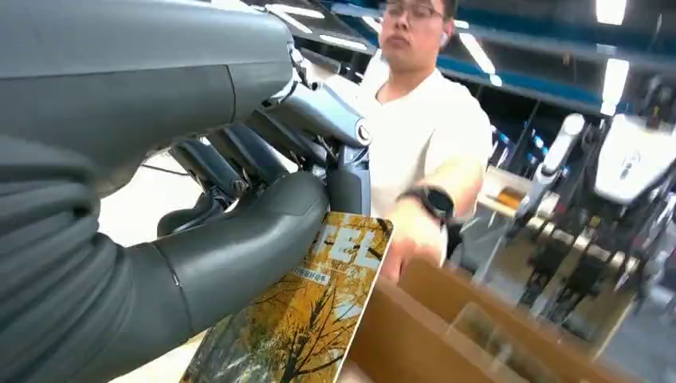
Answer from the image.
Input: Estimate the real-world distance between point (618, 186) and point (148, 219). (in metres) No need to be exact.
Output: 2.0 m.
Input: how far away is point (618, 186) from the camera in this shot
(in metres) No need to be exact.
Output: 1.6 m.
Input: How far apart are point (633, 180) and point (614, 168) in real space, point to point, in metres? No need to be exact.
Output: 0.1 m.
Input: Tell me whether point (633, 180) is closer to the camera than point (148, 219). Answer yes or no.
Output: No.
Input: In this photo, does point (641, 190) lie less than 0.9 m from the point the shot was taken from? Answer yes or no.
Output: No.
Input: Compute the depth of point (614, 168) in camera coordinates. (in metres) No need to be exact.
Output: 1.6 m.
